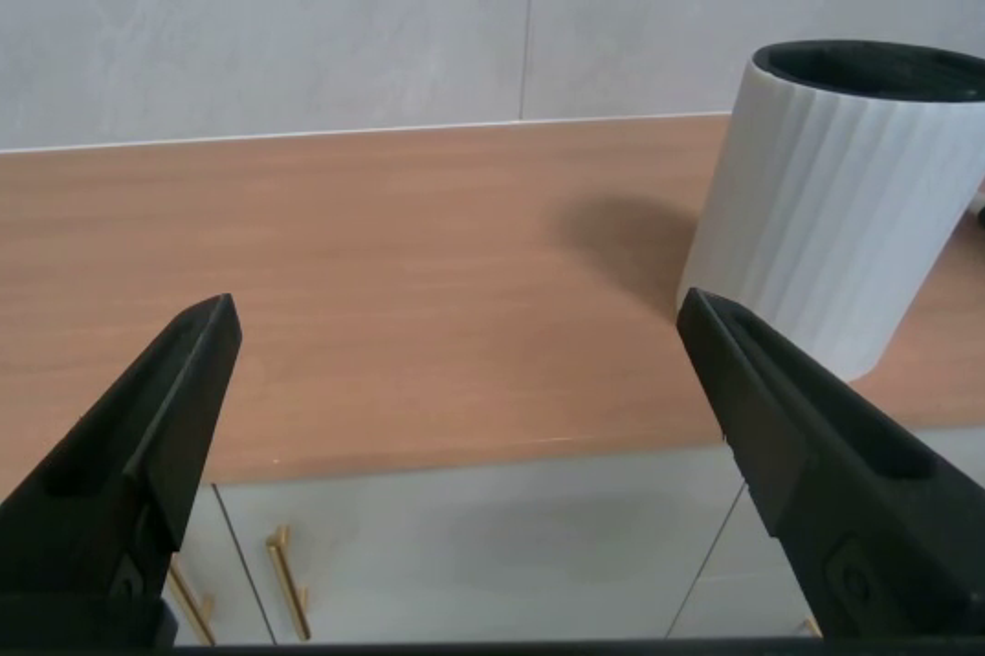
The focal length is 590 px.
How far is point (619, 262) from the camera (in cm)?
56.3
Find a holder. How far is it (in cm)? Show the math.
Location: (842, 193)
Opposite edges: (728, 127), (949, 234)
Size in pixels = sqrt((949 - 728)^2 + (234 - 127)^2) = 246 px
Real size: about 14.8 cm
Distance from the camera = focal length * real size / size in pixels = 590 * 14.8 / 246 = 35.5 cm
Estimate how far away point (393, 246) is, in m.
0.590
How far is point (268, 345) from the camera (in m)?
0.468
